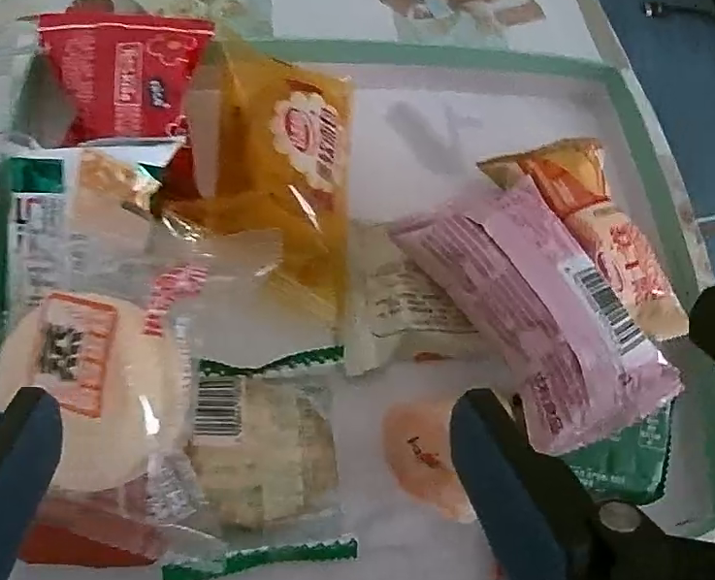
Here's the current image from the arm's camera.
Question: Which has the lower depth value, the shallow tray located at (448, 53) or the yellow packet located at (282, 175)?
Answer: yellow packet

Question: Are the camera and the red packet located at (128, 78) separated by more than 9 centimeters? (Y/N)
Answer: Y.

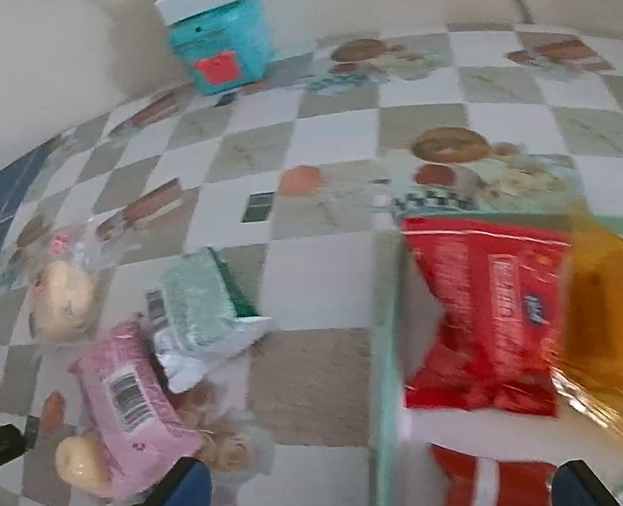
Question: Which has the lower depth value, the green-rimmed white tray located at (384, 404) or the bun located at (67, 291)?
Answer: green-rimmed white tray

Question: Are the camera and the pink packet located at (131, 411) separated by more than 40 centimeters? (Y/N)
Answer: N.

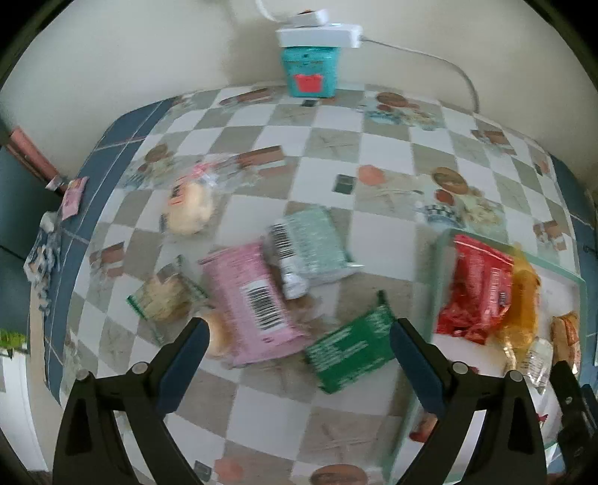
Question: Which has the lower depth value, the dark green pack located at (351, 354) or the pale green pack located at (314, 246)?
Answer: dark green pack

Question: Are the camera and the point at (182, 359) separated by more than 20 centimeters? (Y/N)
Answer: N.

